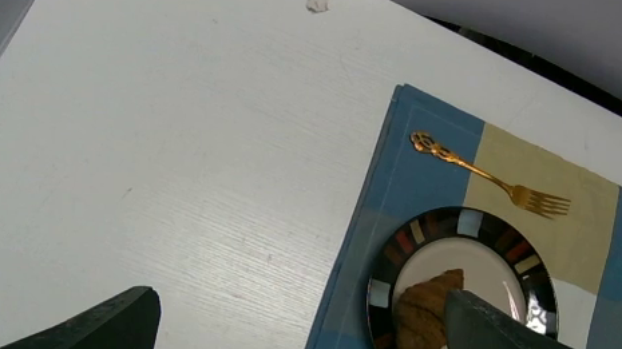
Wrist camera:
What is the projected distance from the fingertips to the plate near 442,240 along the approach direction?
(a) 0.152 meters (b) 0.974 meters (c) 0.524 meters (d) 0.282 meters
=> (d)
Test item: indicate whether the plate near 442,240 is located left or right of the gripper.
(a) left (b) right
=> (b)
